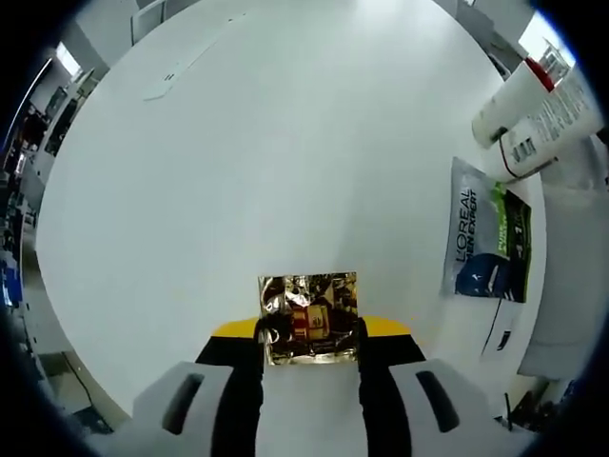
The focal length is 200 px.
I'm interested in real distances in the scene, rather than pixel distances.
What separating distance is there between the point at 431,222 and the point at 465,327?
9.7cm

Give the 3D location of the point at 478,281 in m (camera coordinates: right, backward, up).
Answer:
(0.141, -0.119, -0.044)

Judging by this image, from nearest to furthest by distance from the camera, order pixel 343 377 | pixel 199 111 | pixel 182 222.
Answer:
pixel 343 377, pixel 182 222, pixel 199 111

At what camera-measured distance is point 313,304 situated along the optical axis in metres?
0.11

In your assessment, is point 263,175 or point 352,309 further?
point 263,175

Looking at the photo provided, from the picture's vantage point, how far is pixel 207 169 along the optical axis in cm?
13.9

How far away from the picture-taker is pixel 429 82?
0.532 feet

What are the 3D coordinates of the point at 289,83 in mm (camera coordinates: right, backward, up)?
(-19, -156, 138)

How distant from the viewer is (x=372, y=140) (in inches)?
5.62

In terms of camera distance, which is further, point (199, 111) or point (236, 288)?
point (199, 111)

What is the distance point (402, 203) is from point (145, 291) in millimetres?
218

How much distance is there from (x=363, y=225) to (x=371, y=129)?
0.08 m

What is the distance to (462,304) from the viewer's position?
119mm

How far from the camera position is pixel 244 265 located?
126mm

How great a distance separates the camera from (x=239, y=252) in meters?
0.13

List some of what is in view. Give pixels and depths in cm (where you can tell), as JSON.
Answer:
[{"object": "green-and-blue sachet", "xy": [485, 232]}, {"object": "gold foil sachet", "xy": [307, 317], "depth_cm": 11.2}, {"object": "white counter", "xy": [239, 161], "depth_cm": 14.0}]

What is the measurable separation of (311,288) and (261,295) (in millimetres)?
32

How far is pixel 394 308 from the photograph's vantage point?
0.12 meters
